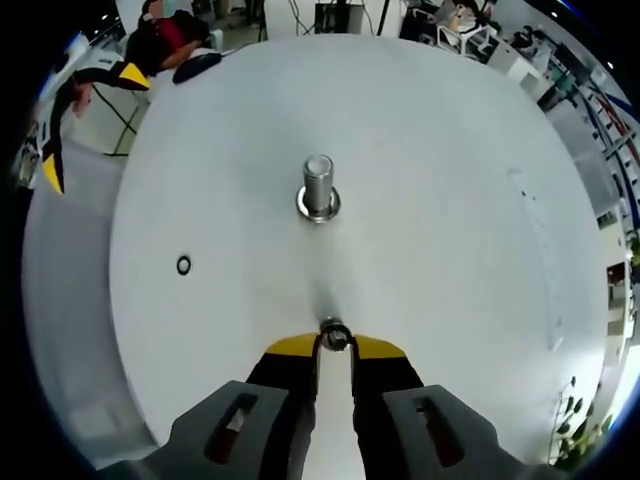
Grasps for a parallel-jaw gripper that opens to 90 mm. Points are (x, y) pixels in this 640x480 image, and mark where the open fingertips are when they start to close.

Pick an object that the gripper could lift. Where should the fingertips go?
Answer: [[281, 186], [356, 192]]

